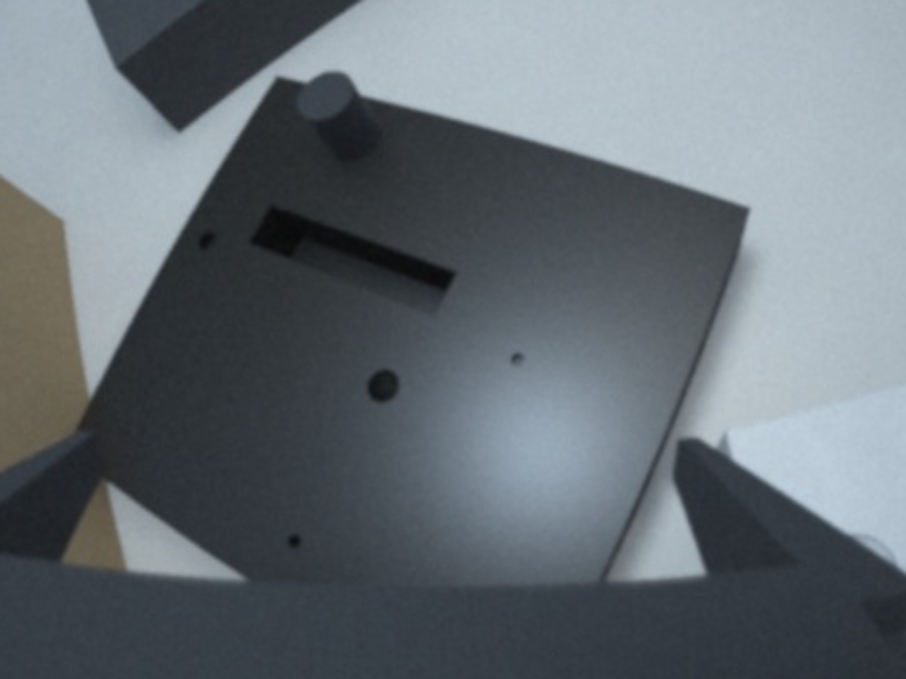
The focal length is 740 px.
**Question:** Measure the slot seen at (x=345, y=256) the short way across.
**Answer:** Around 0.6 in.

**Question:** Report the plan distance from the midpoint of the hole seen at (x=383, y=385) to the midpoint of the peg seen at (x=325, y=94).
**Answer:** Around 3.7 in.

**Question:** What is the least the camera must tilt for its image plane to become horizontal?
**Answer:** Around 24 deg.

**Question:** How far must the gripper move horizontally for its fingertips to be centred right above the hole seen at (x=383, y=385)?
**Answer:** Around 1.9 in.

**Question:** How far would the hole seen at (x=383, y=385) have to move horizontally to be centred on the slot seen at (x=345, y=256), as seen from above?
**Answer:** Around 1.9 in.

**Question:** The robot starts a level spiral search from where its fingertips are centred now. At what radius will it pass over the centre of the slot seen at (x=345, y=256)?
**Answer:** Around 3.7 in.

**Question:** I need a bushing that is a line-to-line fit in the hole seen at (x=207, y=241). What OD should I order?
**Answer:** Around 0.3 in.

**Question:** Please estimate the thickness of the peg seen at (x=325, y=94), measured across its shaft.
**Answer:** Around 0.8 in.

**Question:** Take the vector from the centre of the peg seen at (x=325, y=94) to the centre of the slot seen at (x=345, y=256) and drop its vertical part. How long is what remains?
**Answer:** Around 1.9 in.

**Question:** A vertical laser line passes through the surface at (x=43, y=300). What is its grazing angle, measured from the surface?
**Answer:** Around 0 deg.

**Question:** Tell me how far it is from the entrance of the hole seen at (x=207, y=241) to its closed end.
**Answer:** Around 0.2 in.

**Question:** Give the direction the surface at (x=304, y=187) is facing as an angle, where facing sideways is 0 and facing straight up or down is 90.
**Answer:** Around 90 deg.

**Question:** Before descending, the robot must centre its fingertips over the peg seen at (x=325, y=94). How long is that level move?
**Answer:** Around 5.4 in.

